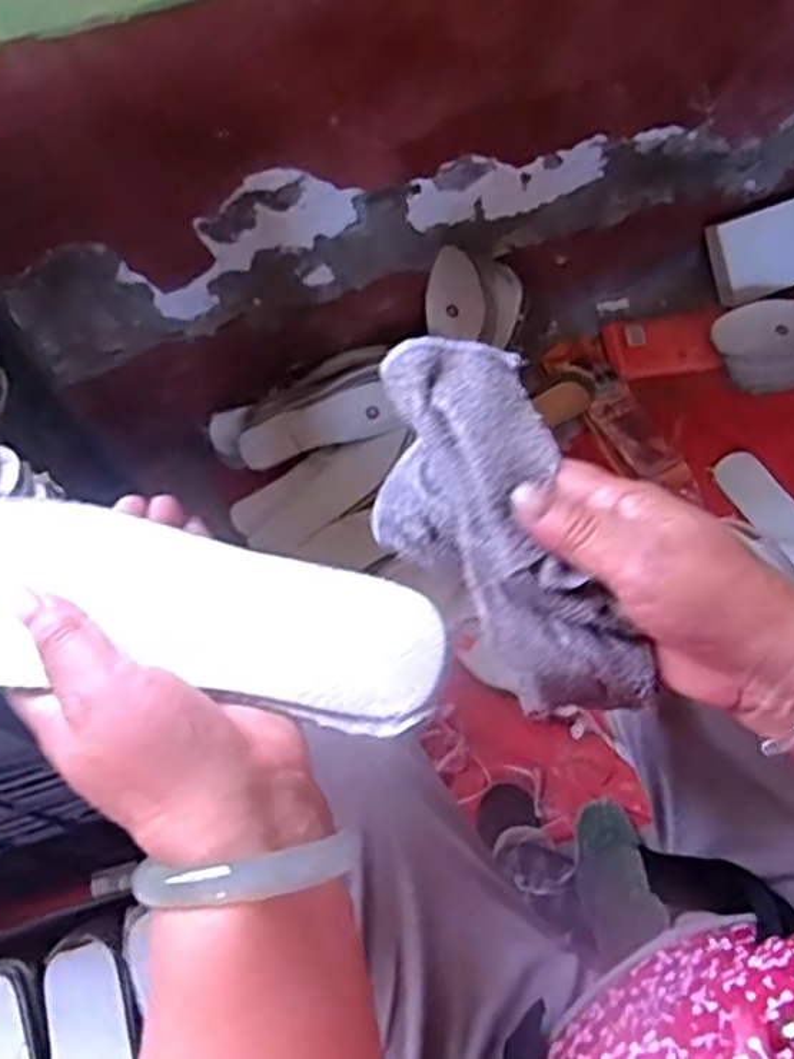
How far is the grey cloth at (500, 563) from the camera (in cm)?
35.5
